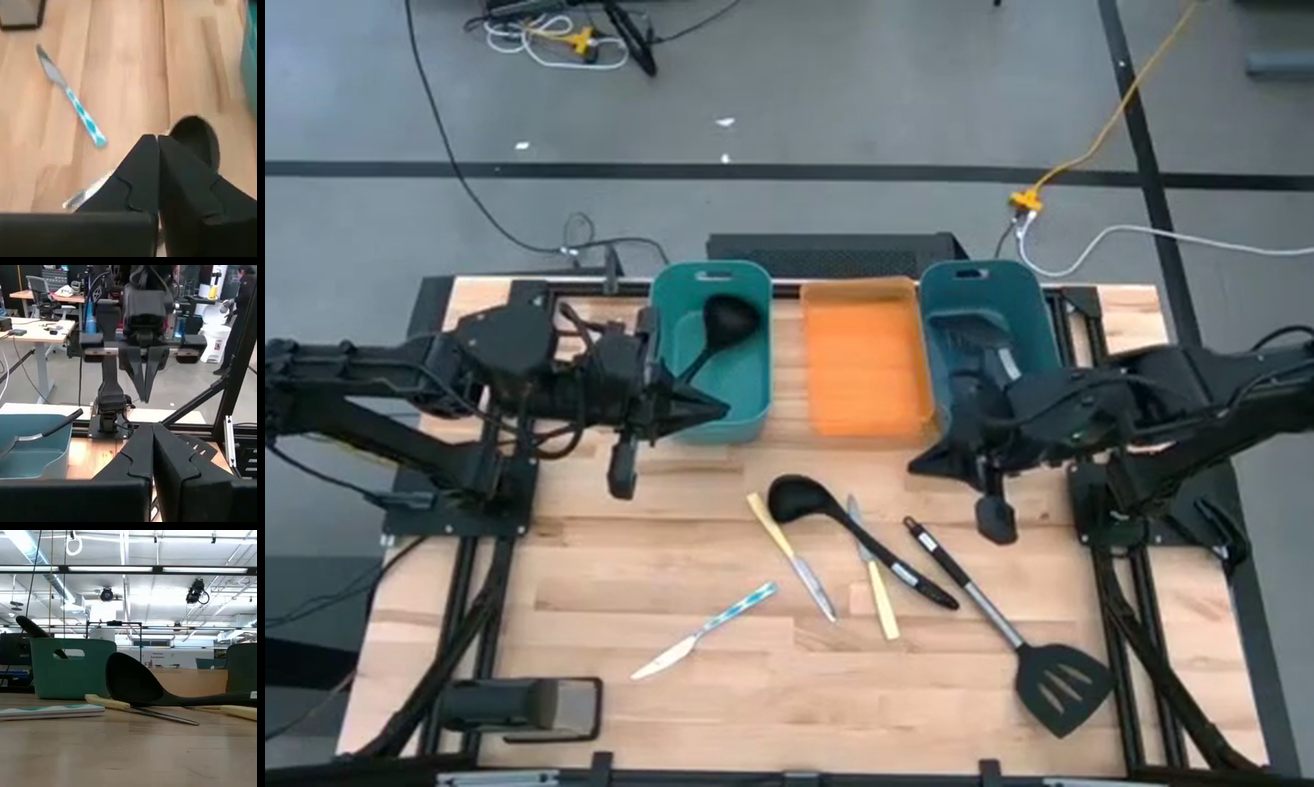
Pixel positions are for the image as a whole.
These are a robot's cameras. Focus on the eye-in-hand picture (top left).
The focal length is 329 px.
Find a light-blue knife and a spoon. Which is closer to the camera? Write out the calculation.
Light-blue knife: at (74, 98), depth ≈ 50.4 cm
Spoon: at (198, 136), depth ≈ 40.0 cm
Comparison: 40.0 < 50.4
Answer: spoon
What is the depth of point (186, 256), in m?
0.070
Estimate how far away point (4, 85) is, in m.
0.533
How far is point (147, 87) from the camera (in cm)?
51.6
